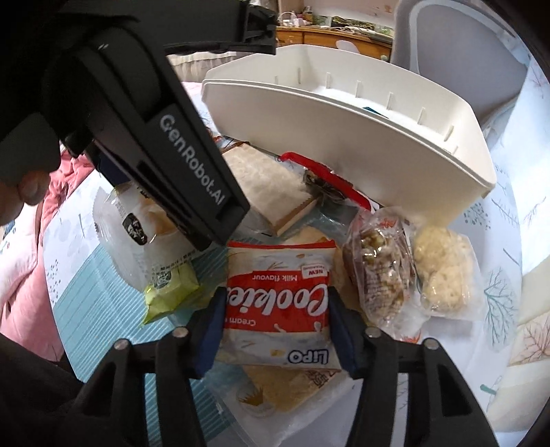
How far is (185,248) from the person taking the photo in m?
0.121

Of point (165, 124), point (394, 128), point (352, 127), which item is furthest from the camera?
point (352, 127)

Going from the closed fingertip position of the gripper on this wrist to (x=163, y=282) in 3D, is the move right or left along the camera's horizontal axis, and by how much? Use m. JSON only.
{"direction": "left", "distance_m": 0.069}

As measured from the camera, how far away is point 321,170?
150 millimetres

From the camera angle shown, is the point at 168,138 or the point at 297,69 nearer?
the point at 168,138

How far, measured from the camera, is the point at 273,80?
28.0 centimetres

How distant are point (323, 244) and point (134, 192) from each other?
125mm

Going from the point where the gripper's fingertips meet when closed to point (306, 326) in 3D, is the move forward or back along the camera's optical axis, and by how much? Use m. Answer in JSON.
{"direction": "back", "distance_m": 0.032}

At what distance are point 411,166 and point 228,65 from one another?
249 millimetres

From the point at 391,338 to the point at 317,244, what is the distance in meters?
0.073

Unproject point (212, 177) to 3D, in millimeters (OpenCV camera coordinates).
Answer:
(-22, -20, 67)

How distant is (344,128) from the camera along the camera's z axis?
0.136 m

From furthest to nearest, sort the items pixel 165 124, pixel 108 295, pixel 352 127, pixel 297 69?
pixel 297 69
pixel 108 295
pixel 352 127
pixel 165 124

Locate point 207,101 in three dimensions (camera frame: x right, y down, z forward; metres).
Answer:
(-0.080, -0.156, 0.199)

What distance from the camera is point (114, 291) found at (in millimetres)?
155

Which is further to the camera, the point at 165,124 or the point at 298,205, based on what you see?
the point at 298,205

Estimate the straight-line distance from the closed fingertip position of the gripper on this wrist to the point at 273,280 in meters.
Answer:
0.021

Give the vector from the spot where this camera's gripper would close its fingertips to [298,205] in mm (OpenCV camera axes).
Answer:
(17, -60, 34)

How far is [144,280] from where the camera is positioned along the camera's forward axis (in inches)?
4.24

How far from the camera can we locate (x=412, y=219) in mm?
160

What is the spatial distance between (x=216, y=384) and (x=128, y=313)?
0.101 m

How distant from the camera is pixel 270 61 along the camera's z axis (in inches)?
9.78

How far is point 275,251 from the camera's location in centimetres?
12.4

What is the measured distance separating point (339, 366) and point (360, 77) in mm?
395

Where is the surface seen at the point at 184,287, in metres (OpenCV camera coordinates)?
(-0.056, 0.031, 0.117)

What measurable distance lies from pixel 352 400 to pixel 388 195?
0.541 feet

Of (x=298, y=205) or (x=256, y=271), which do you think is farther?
(x=298, y=205)
